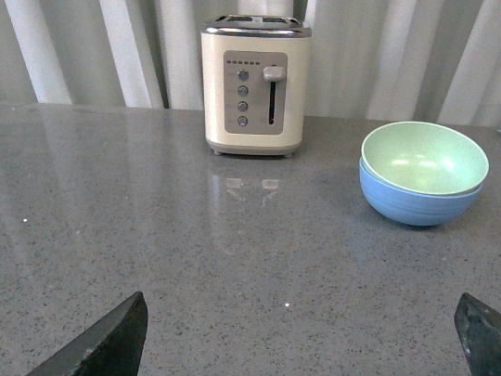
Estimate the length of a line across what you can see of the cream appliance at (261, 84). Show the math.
Actual span ≈ 14.1 cm
Edge pixels: (205, 83), (306, 86)
Apparent span = √((306 − 205)² + (86 − 83)²) = 101 px
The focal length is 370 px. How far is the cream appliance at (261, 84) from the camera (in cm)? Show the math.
Depth = focal length × actual span ÷ apparent span = 370 × 14.1 ÷ 101 = 51.7 cm
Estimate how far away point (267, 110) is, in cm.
52.2
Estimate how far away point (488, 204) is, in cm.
47.8
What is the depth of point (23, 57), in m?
0.748
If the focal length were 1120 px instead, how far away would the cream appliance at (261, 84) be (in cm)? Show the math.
Depth = focal length × actual span ÷ apparent span = 1120 × 14.1 ÷ 101 = 156.4 cm
